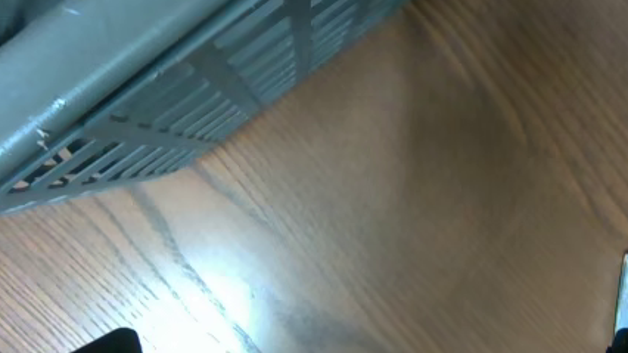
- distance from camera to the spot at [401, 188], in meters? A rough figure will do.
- 0.35 m
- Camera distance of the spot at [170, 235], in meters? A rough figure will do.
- 0.36 m
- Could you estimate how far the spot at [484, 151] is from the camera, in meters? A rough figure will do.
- 0.35 m
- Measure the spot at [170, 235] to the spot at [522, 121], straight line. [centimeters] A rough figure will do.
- 28 cm
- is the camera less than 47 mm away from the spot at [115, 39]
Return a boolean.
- false
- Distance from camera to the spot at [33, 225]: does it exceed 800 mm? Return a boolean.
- false
